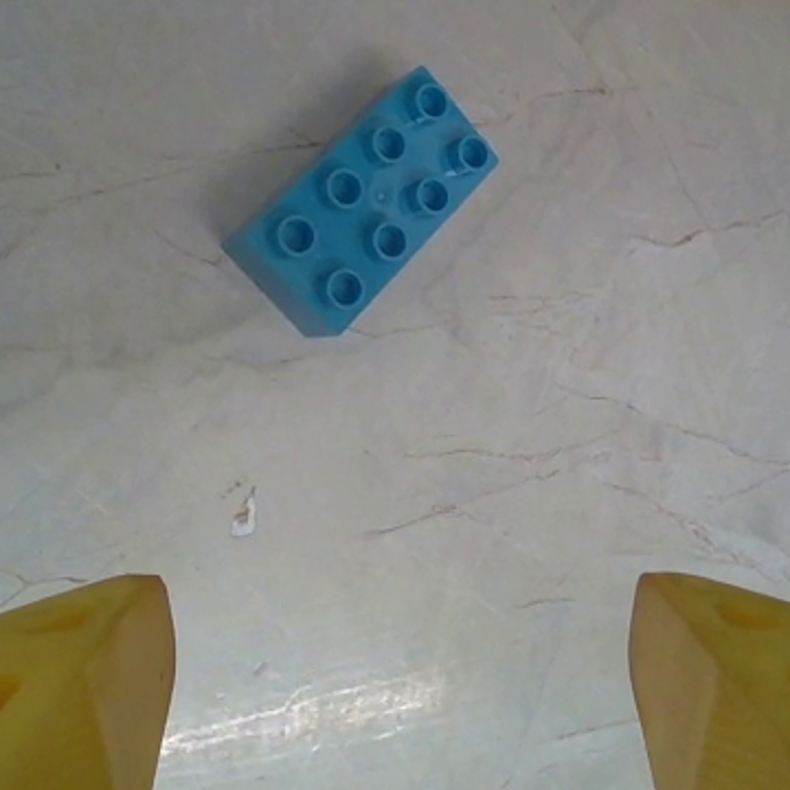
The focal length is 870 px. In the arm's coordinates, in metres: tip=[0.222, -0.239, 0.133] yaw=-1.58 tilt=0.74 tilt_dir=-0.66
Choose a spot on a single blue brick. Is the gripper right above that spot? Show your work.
Single blue brick: pixel (363, 200)
Spot straight below the gripper: (150, 506)
Offset right in the picture ≈ 0.042 m
Offset up in the picture ≈ 0.069 m
Picture right, in the arm's axes = (cos(yaw), sin(yaw)) = (cos(-1.58), sin(-1.58)) = (-0.009, -1.000)
Picture up, in the arm's axes = (-sin(yaw), cos(yaw)) = (1.000, -0.009)
Move = offset right × picture right + offset up × picture up = 0.042 × (-0.009, -1.000) + 0.069 × (1.000, -0.009) = (0.069, -0.043) m
Goal = tip + move = (0.222, -0.239) + (0.069, -0.043) = (0.291, -0.282) m
Length of the move = √(0.069² + (-0.043)²) = 0.081 m
Lined up (within 0.02 m)? 0.081 ≥ 0.02, so no
